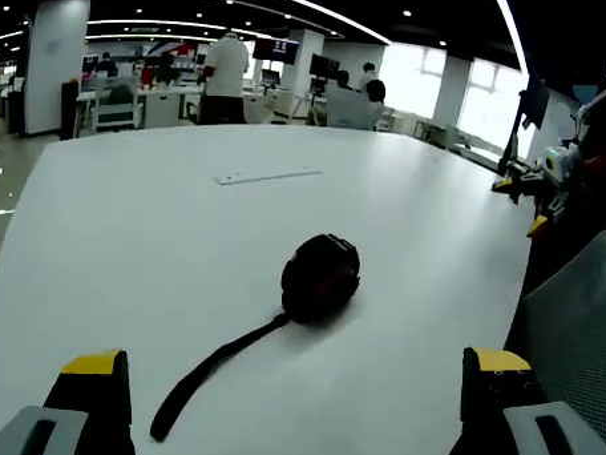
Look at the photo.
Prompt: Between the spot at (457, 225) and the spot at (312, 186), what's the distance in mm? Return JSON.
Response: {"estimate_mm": 341}

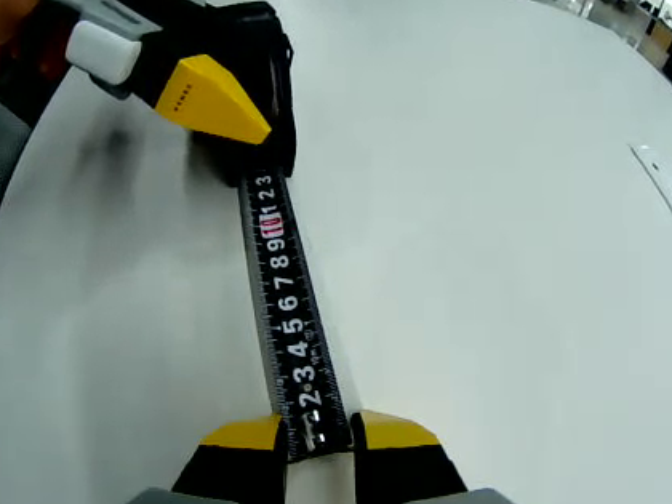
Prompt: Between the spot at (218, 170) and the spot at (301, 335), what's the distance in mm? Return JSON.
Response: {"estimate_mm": 116}

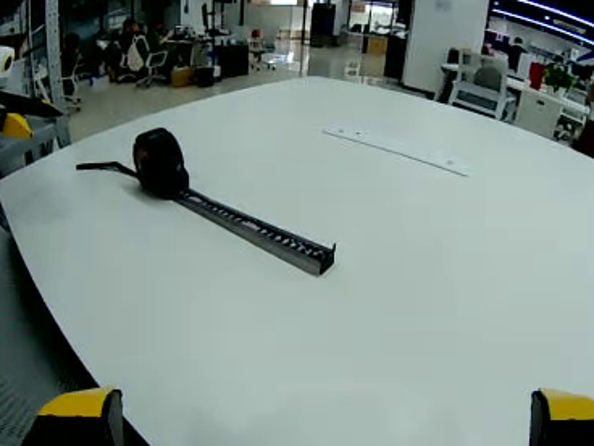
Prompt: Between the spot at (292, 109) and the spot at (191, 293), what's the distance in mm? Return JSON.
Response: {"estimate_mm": 670}

